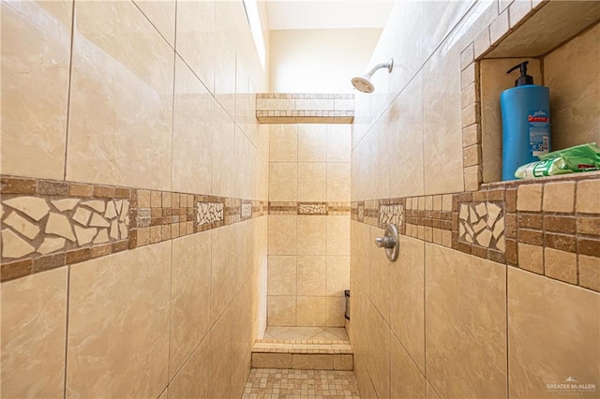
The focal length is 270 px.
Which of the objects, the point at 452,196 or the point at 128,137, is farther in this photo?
the point at 452,196

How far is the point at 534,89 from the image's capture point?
501 millimetres

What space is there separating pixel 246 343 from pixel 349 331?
932mm

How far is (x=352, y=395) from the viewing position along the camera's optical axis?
1.66 m

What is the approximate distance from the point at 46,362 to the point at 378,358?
1.25 meters

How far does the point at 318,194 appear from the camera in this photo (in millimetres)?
2607

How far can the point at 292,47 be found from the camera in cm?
262

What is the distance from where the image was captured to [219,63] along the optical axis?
3.39 feet

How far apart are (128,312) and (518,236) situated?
0.71 metres

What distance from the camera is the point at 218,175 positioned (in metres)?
1.04

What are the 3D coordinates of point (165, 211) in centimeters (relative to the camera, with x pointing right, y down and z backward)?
(-31, 3, -63)

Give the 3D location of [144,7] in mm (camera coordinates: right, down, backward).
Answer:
(-306, -378, -539)

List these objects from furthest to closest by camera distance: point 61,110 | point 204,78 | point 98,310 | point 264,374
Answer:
point 264,374 → point 204,78 → point 98,310 → point 61,110

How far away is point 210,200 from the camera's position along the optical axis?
943mm

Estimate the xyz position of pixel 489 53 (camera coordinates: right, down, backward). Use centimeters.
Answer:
(39, -30, -56)

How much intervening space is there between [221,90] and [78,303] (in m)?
0.89

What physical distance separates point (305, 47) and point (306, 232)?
178 centimetres

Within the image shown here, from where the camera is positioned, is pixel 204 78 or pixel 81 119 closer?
pixel 81 119

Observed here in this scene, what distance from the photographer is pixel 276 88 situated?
2588 millimetres

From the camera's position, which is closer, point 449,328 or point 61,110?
point 61,110

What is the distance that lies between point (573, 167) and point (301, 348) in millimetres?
1925

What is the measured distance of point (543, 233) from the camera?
413mm

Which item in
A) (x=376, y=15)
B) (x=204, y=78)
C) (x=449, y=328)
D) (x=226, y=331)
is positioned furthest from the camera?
(x=376, y=15)
